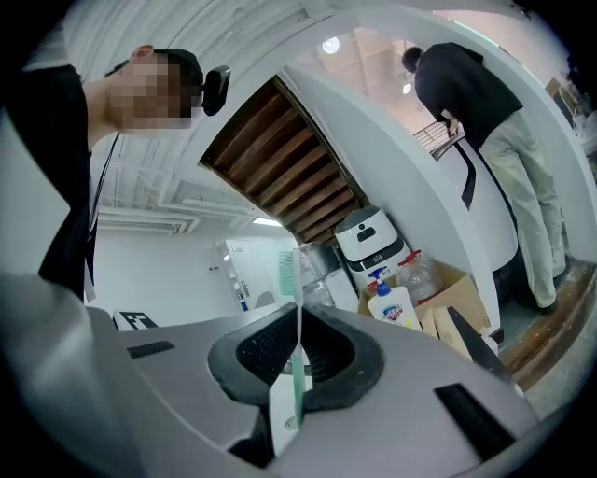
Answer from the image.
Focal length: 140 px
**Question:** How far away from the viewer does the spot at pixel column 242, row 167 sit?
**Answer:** approx. 157 centimeters

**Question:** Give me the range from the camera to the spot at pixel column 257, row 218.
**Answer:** approx. 305 centimeters

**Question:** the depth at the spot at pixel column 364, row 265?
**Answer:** approx. 113 centimeters

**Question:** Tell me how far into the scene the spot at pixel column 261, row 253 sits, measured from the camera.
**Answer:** approx. 329 centimeters

